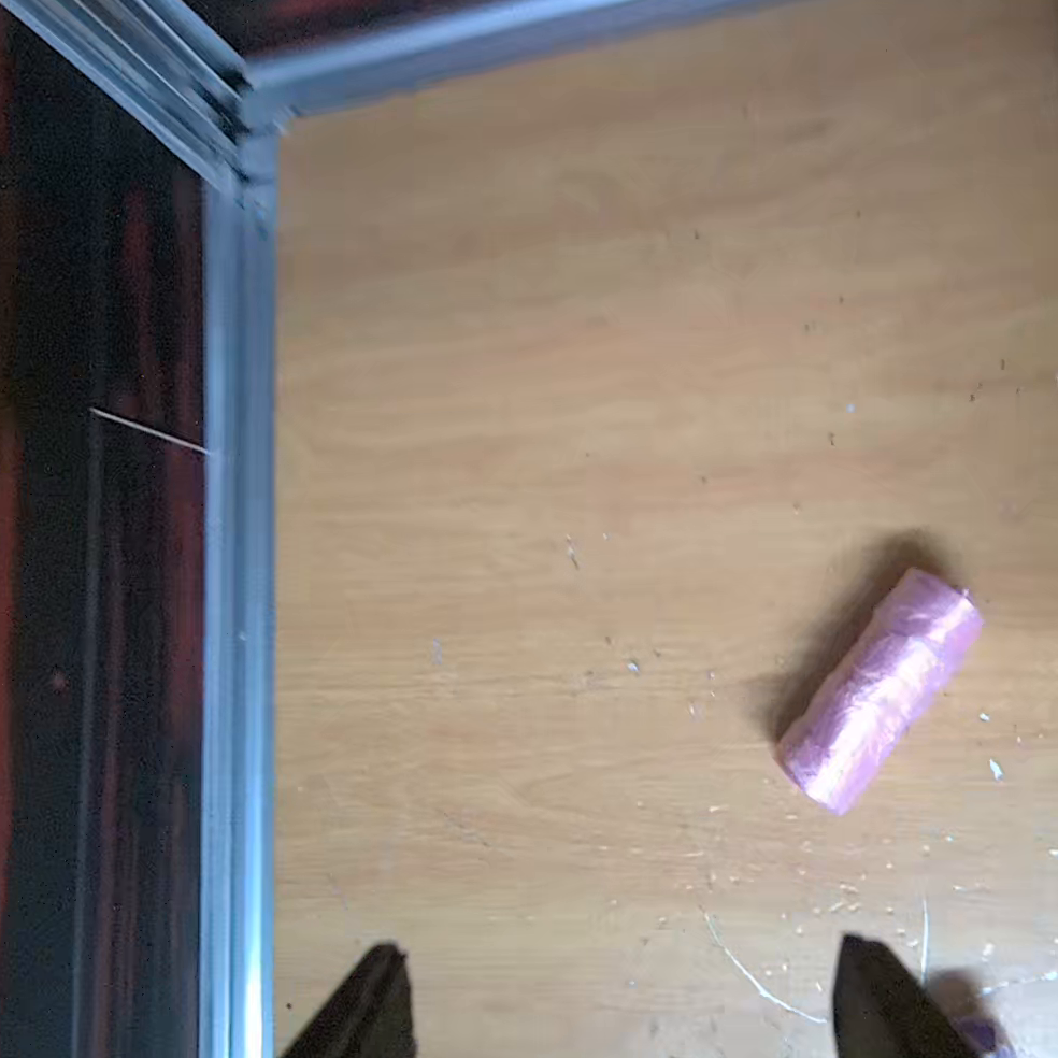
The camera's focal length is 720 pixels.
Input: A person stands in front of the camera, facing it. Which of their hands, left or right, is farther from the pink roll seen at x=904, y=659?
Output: right
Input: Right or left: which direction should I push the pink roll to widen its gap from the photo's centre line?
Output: right
